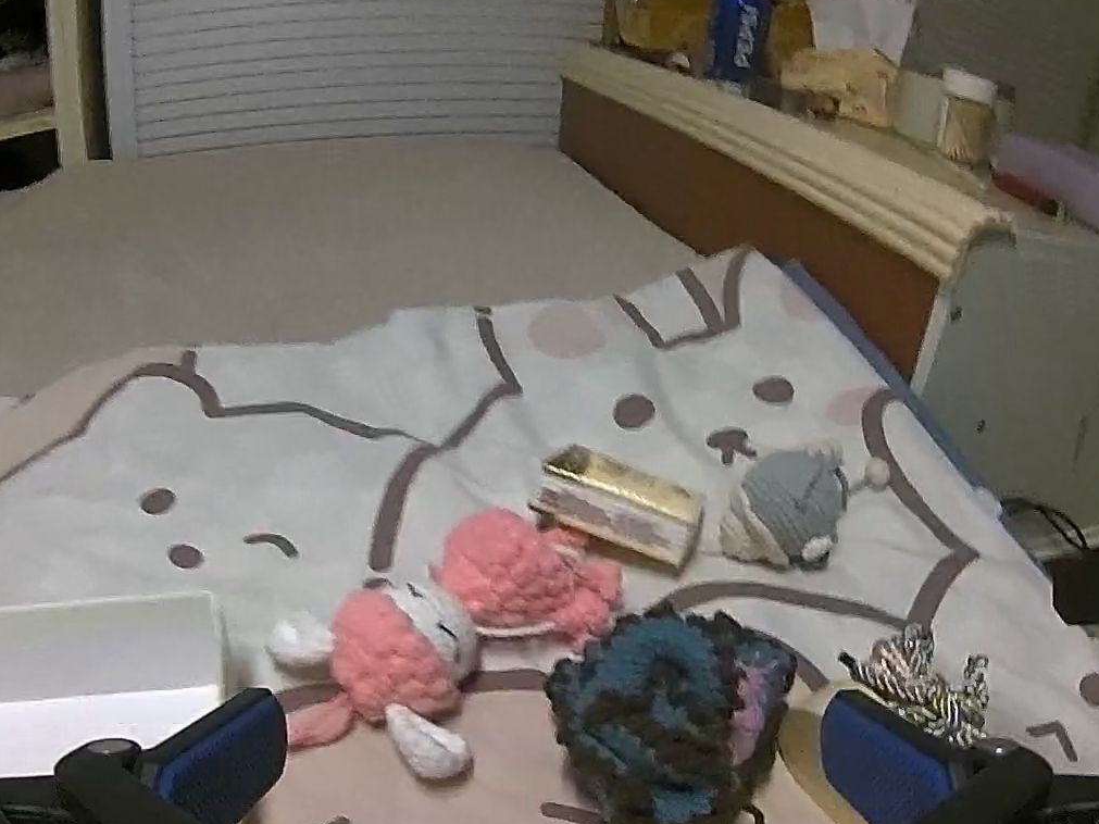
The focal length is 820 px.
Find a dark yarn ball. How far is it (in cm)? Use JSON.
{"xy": [671, 721], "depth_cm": 24.6}
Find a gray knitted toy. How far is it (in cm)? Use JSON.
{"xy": [785, 506], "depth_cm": 35.4}
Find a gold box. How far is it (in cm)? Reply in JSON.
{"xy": [622, 506], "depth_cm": 35.6}
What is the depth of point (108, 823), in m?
0.07
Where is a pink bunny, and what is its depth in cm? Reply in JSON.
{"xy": [435, 623], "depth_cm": 29.0}
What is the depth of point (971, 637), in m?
0.33
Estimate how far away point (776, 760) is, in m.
0.29
